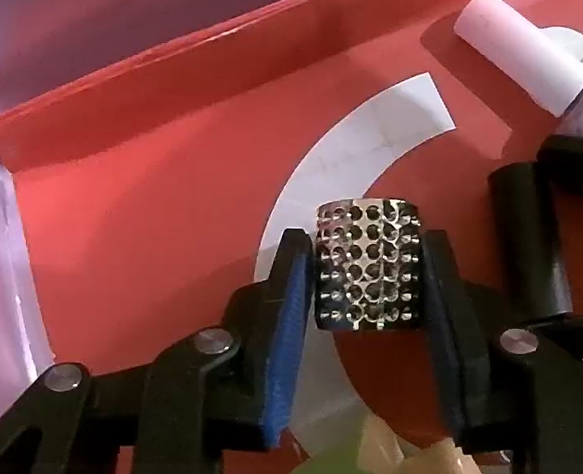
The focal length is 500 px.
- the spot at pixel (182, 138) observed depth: 14.7 cm
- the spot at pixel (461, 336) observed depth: 8.2 cm
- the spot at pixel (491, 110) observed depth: 13.9 cm
